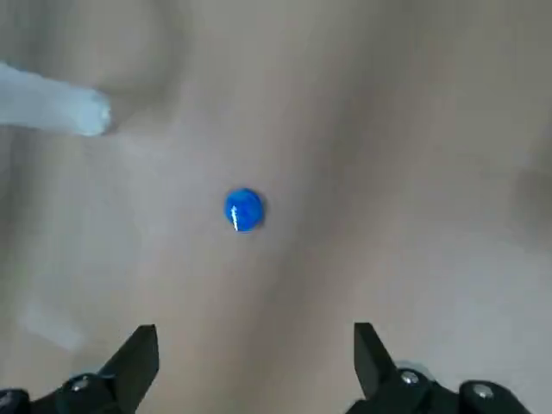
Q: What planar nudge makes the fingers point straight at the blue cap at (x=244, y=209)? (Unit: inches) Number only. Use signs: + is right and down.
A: (-1.7, -0.5)
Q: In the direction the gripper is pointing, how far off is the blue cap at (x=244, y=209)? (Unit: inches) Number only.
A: 14.3
